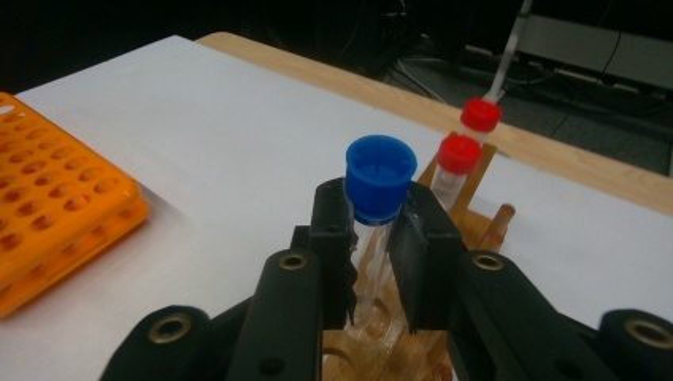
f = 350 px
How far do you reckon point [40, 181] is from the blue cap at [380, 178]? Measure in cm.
31.6
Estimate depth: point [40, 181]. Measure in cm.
27.3
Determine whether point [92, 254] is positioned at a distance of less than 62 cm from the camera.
yes
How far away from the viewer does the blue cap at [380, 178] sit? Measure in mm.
73
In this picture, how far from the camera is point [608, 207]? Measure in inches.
12.8
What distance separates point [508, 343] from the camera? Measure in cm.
4.7
